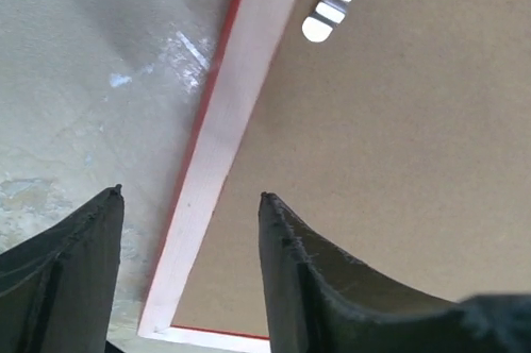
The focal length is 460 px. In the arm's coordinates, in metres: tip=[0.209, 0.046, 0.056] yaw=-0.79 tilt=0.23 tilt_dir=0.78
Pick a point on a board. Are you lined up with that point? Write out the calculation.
Board: at (449, 131)
Going straight down, the gripper lands at: (194, 128)
Offset right in the picture ≈ 0.102 m
Offset up in the picture ≈ 0.000 m
Picture right, in the arm's axes = (cos(yaw), sin(yaw)) = (cos(-0.79), sin(-0.79)) = (0.704, -0.710)
Picture up, in the arm's axes = (-sin(yaw), cos(yaw)) = (0.710, 0.704)
Move = offset right × picture right + offset up × picture up = 0.102 × (0.704, -0.710) + 0.000 × (0.710, 0.704) = (0.072, -0.072) m
New position = tip + move = (0.209, 0.046) + (0.072, -0.072) = (0.281, -0.026) m
Distance to move = √(0.072² + (-0.072)²) = 0.102 m
Lined up (within 0.02 m)? 0.102 ≥ 0.02, so no
